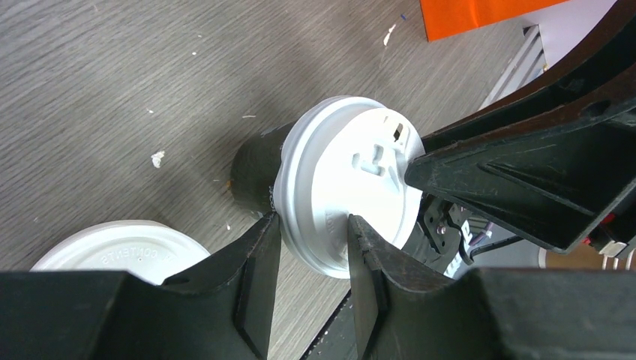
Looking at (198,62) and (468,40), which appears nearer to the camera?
(198,62)

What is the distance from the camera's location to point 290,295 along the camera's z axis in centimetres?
25.5

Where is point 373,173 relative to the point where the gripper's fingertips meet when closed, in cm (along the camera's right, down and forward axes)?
(2.9, -2.2, 0.6)

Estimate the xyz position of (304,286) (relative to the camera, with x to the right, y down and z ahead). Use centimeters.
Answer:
(-1.0, 8.4, 26.2)

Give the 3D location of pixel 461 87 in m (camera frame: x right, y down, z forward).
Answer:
(0.173, -0.114, 0.388)

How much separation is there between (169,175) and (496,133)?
0.581ft

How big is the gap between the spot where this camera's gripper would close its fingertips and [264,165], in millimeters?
43

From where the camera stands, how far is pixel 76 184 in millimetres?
166

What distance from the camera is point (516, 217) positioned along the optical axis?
0.154 m

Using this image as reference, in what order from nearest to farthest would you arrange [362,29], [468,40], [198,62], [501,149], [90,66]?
[501,149] → [90,66] → [198,62] → [362,29] → [468,40]

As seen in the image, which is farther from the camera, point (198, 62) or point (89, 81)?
point (198, 62)

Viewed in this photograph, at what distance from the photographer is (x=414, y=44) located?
0.327 metres

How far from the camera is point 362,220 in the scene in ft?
0.437

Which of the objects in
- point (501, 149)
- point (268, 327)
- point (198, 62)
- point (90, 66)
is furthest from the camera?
point (198, 62)

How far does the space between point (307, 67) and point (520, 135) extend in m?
0.163

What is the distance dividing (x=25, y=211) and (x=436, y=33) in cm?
35.9

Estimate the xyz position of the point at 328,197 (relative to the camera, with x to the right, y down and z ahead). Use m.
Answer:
(0.005, 0.007, 0.138)

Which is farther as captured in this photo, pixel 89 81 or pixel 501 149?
pixel 89 81

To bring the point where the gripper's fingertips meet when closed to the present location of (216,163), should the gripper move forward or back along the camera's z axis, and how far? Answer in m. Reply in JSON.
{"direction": "forward", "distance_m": 0.061}

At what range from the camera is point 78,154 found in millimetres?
166

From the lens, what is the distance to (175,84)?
0.630ft

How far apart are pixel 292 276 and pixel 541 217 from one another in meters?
0.172

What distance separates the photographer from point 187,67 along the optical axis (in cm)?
19.5

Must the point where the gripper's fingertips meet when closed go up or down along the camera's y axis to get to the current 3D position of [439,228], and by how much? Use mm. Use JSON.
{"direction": "down", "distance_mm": 34}

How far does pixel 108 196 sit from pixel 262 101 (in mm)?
113

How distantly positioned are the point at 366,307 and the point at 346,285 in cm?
21.3

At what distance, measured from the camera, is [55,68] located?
15.7cm
